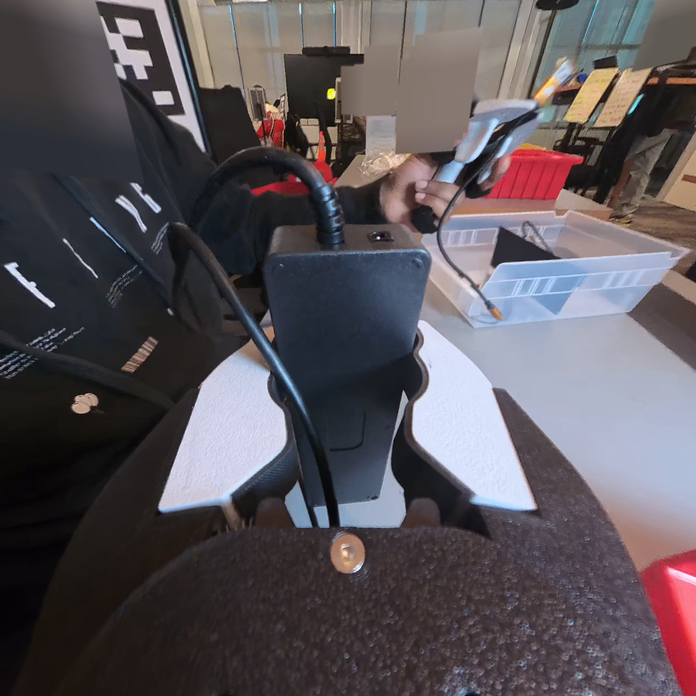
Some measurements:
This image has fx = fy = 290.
Please identify which of the table at (564, 395) and the black USB hub at (344, 339) is nearest the camera.
(A) the table (B) the black USB hub
(B) the black USB hub
What depth would a depth sensor at the camera report for the small orange connector at (493, 311)?
(A) 0.694 m (B) 0.398 m (C) 0.228 m (D) 1.211 m
(B) 0.398 m
Length of the straight line joining the thin lead at (263, 339) and the table at (564, 395)?
(A) 0.356 m (B) 0.719 m
(A) 0.356 m
Is the thin lead at (263, 339) further away from the camera than pixel (556, 135)?
(A) No (B) Yes
(A) No
